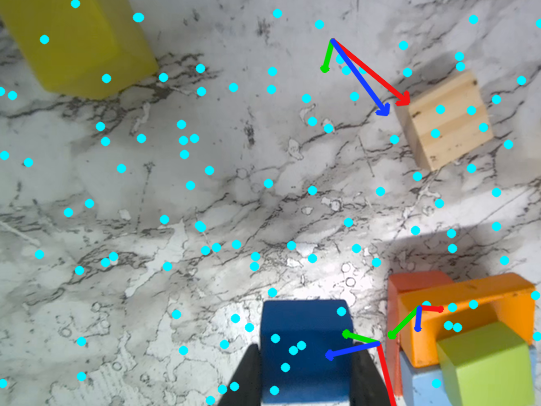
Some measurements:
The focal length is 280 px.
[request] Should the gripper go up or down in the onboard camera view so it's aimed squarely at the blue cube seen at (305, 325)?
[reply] The answer is up.
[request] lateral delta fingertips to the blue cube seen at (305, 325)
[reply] About 0.2 cm right, I think.
